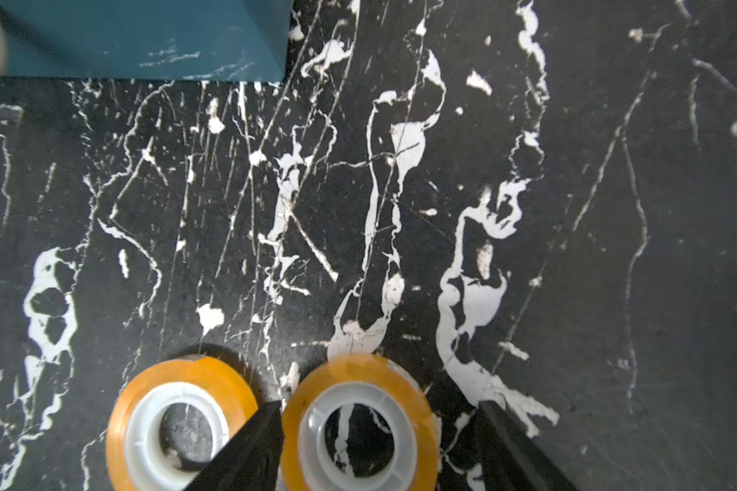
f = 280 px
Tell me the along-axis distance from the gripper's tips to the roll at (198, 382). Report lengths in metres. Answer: 0.008
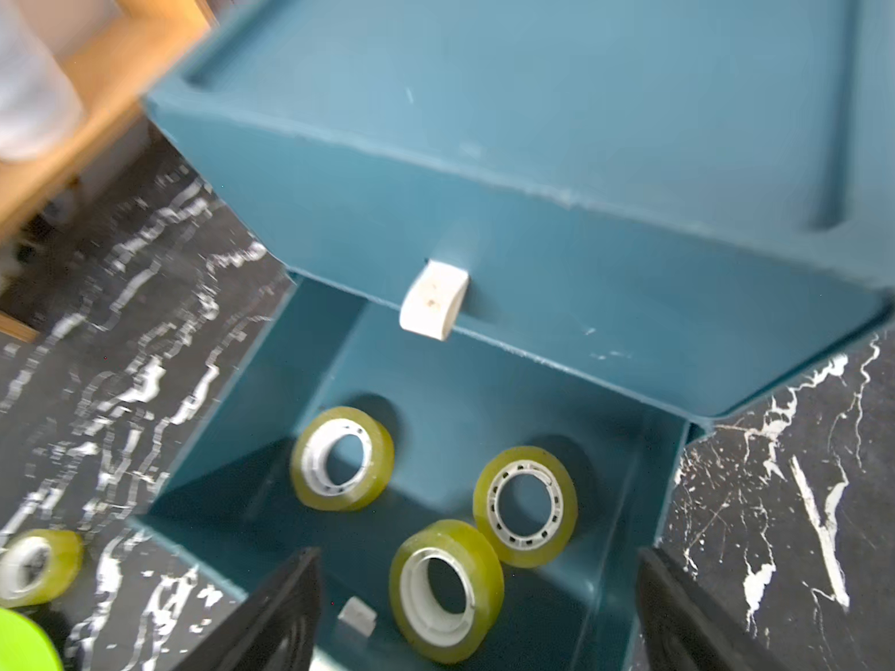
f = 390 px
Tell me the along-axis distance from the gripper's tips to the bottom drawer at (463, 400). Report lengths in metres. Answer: 0.119
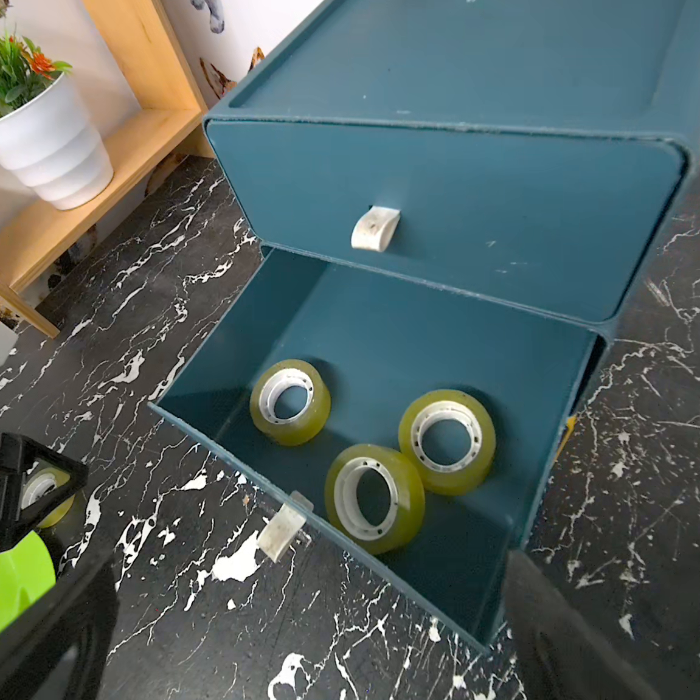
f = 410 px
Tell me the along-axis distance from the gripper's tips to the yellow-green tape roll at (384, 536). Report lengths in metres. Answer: 0.071
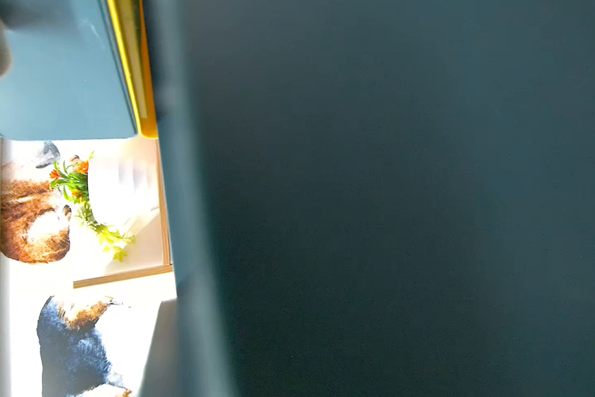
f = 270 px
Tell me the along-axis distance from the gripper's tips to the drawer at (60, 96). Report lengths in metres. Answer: 0.074
